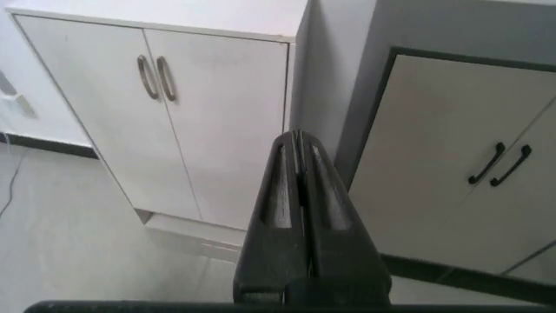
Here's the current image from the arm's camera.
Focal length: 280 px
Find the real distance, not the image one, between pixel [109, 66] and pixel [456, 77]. approximately 676mm
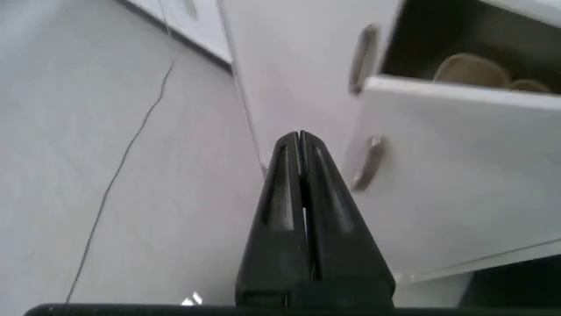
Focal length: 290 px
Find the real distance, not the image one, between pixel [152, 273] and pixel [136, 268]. approximately 70mm
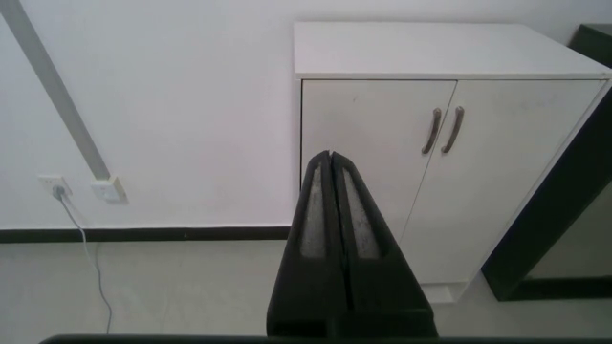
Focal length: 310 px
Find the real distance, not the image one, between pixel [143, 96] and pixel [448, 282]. approximately 1079mm
